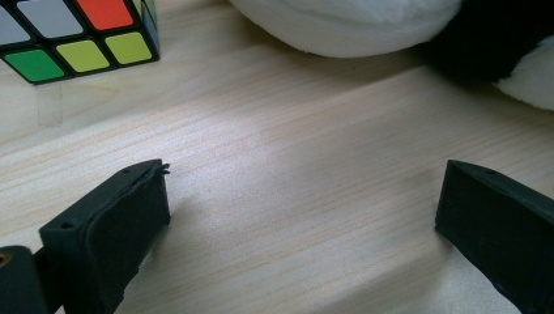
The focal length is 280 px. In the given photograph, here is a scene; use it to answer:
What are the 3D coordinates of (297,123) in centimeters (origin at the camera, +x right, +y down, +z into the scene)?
(0.8, -1.4, 11.6)

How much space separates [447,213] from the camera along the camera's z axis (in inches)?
3.26

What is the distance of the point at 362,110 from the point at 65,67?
0.412 feet

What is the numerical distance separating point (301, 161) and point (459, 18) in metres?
0.075

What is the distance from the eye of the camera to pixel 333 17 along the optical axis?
0.274 feet

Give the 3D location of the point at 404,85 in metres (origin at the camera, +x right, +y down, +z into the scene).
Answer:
(0.056, -0.031, 0.124)

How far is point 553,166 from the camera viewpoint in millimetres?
108

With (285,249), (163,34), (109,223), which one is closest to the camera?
(109,223)

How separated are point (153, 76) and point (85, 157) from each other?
0.044 m

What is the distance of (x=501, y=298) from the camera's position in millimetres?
82

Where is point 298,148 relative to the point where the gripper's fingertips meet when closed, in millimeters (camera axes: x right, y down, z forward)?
(-1, -11, -3)

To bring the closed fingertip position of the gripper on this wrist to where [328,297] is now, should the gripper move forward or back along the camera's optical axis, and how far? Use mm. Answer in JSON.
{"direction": "back", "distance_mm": 24}

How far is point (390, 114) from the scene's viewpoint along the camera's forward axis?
0.385 ft

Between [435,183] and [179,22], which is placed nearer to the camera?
[435,183]

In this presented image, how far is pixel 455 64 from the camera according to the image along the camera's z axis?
12.8 cm

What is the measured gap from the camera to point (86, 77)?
0.125m

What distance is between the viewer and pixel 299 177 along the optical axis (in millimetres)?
106

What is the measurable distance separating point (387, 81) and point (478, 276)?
0.266ft

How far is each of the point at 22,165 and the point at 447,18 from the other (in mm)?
161

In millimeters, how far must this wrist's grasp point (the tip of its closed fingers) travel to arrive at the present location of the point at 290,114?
26

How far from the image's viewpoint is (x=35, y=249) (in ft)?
0.307

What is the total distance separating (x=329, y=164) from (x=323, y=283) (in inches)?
1.65

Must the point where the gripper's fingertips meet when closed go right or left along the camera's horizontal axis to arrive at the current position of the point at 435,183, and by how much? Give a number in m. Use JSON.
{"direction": "right", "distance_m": 0.050}

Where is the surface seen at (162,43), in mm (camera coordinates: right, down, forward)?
(-55, -54, 135)

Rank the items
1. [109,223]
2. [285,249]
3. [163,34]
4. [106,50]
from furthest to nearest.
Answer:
[163,34]
[106,50]
[285,249]
[109,223]

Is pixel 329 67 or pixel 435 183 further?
pixel 329 67
